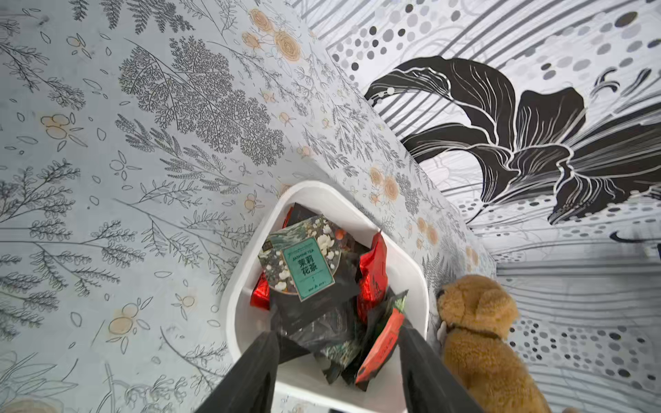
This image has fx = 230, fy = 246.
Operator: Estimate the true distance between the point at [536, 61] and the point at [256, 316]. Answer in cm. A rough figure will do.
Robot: 46
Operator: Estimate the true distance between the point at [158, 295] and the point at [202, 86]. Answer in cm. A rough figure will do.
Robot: 19
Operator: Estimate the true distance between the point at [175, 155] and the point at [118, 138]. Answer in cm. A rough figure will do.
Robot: 4
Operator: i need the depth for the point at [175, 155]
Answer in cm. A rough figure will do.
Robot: 21
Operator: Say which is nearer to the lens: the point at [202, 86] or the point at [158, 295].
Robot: point at [158, 295]
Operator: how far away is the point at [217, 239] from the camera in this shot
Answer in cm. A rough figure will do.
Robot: 22
